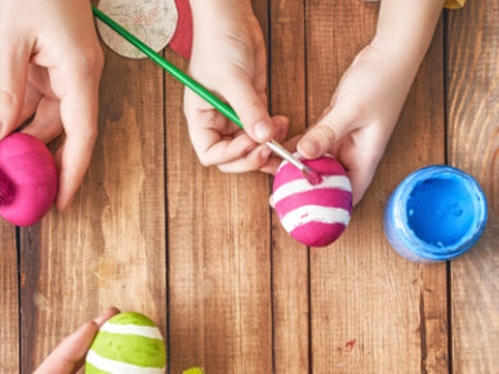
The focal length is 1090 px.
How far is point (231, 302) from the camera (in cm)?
61.7
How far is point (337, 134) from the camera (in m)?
0.585
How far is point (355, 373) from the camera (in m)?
0.616
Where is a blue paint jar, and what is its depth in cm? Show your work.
Pixel: (435, 214)
Edge pixels: (388, 241), (481, 186)
Size in the image = sqrt((481 - 388)^2 + (241 - 186)^2) = 108 px
True size: about 5.9 cm
Depth = focal length * true size / size in the image = 1090 * 5.9 / 108 = 59.5 cm
